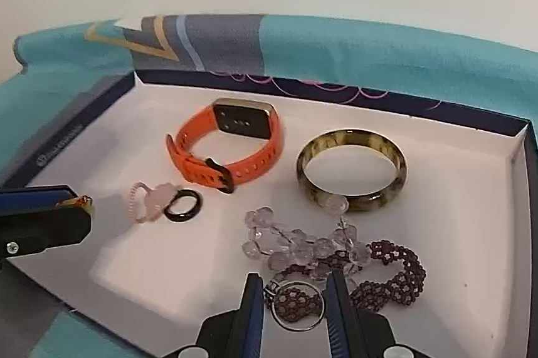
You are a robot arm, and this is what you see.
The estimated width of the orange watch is 67 millimetres.
